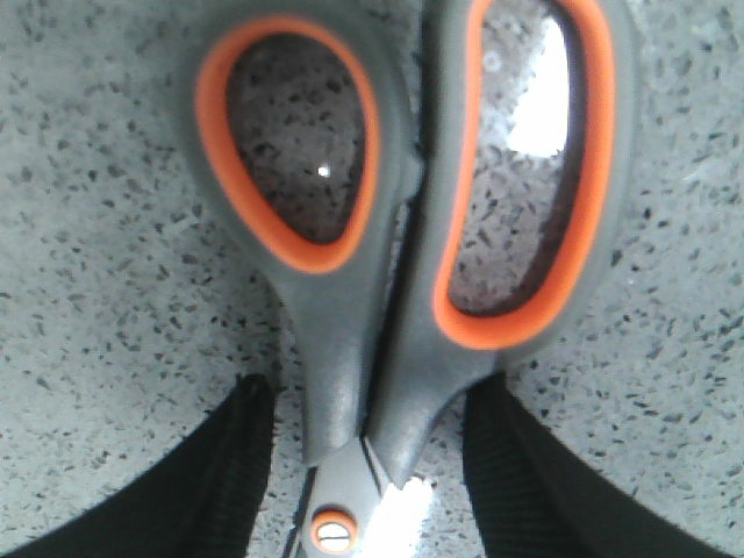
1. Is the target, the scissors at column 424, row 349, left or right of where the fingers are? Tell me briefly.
Measured against the claw, the scissors at column 424, row 349 lies right.
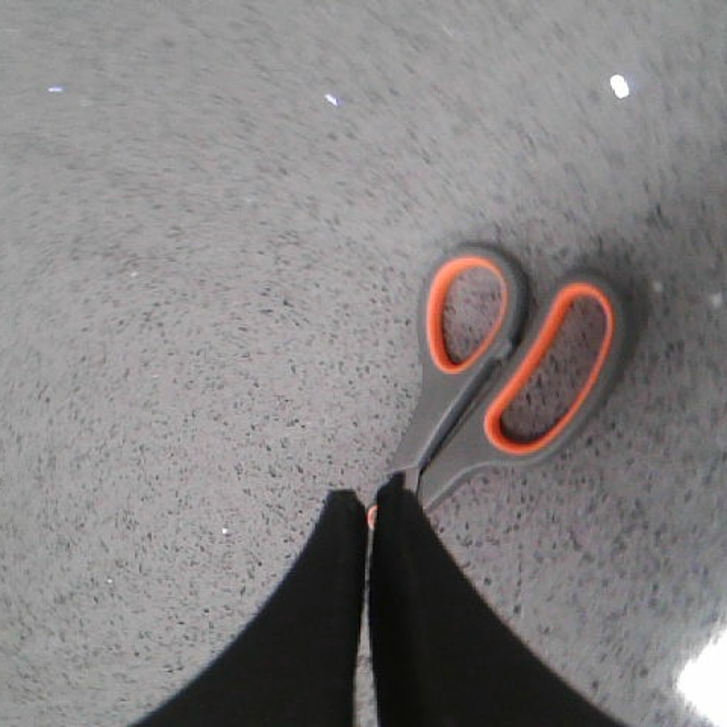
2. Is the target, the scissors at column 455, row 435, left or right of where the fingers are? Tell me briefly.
Measured against the claw, the scissors at column 455, row 435 lies right.
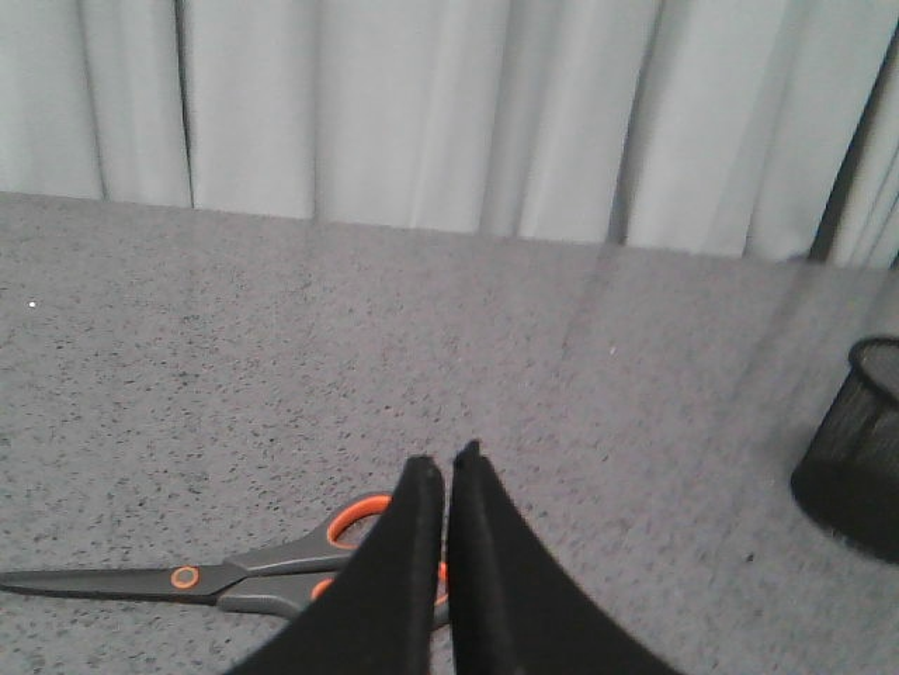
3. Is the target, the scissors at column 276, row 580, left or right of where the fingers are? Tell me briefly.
Measured against the claw, the scissors at column 276, row 580 lies left.
